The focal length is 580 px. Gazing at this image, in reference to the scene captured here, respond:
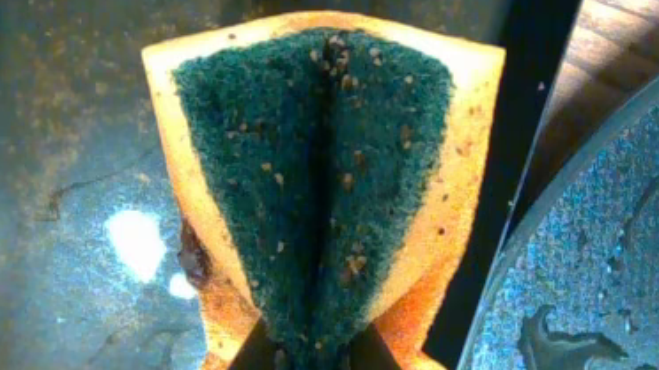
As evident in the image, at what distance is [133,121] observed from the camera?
19.7 centimetres

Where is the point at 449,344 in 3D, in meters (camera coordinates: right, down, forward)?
(0.042, 0.056, 0.212)

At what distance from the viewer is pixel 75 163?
0.200 metres

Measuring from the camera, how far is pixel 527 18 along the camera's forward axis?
189 mm

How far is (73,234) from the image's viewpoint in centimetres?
20.8

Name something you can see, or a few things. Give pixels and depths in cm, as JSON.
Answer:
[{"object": "folded orange-and-green sponge", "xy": [326, 169], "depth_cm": 8.7}]

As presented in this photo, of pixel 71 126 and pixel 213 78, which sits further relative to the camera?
pixel 71 126

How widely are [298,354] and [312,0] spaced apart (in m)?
0.142

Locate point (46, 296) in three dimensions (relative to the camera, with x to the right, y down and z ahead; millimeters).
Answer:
(-105, 41, 214)

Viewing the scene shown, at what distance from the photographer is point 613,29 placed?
213 millimetres

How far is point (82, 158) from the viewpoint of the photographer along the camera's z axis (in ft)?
0.654

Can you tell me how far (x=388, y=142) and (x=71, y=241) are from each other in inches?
6.40

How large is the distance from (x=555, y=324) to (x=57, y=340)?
0.199 m

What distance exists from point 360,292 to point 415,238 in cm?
1.3

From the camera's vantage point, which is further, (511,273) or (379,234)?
(511,273)

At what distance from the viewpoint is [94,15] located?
18.4 cm

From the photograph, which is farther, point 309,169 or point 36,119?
point 36,119

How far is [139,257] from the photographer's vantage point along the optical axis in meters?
0.214
